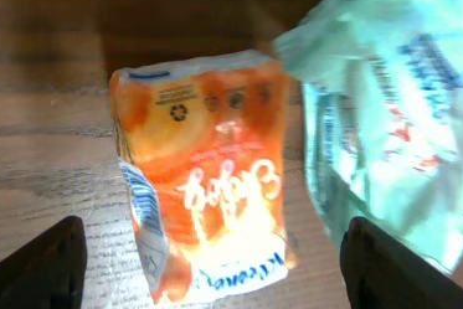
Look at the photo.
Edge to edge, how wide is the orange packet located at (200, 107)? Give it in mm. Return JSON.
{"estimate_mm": 45}
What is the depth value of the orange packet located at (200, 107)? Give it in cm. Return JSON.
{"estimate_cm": 11.0}
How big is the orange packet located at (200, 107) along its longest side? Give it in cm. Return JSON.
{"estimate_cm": 7.2}
